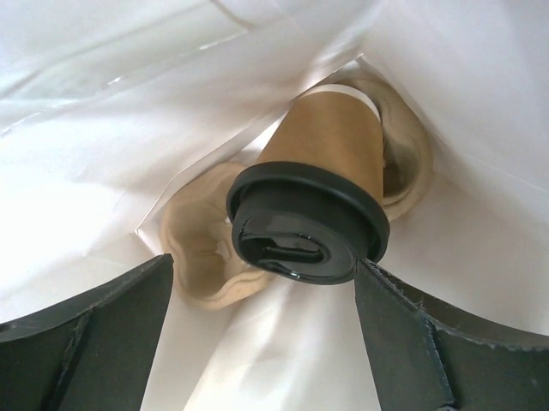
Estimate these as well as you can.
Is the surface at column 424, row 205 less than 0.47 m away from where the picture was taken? Yes.
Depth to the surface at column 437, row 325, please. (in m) 0.075 m.
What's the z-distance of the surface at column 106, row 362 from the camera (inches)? 3.6 in.
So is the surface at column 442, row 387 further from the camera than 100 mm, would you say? No.
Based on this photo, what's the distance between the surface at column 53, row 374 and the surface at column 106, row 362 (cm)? 2.2 cm.
